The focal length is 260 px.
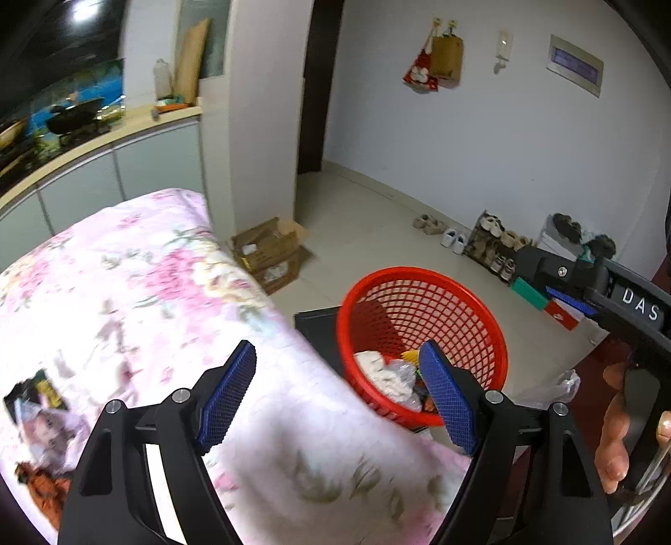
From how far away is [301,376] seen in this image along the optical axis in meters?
0.193

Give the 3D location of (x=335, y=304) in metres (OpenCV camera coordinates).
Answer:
(0.002, 0.115, 1.155)

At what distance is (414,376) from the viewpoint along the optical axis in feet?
1.023

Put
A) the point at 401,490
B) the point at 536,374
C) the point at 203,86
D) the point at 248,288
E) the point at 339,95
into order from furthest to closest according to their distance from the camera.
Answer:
the point at 339,95
the point at 536,374
the point at 203,86
the point at 248,288
the point at 401,490

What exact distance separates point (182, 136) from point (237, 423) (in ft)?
3.589

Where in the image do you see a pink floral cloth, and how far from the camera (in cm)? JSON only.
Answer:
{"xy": [139, 276], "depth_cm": 23.4}

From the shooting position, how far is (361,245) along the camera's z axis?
4.954 ft

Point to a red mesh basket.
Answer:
(469, 310)

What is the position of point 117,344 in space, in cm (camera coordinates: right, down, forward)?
(-20.5, 6.2, 17.3)

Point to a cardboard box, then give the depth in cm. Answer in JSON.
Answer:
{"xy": [273, 251], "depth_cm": 102.6}

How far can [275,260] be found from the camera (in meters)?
1.058

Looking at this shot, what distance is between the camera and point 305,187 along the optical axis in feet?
6.635

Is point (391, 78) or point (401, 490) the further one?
point (391, 78)

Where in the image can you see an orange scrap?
(42, 486)

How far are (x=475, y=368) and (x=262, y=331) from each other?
0.269 metres

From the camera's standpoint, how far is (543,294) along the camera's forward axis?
124.4cm

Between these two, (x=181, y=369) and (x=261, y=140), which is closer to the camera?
(x=181, y=369)

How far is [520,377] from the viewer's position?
0.948 metres

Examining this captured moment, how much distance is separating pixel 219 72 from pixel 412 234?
1468 mm

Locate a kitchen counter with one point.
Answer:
[98, 142]

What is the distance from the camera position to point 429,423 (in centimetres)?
18.9

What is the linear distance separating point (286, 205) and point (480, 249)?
4.041 ft
